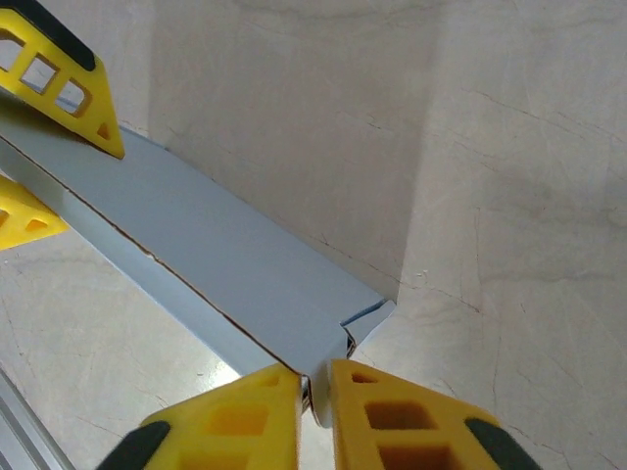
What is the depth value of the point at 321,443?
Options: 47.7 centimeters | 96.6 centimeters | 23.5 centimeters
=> 23.5 centimeters
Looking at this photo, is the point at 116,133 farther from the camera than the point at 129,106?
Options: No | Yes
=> No
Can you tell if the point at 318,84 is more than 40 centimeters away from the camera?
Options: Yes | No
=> No
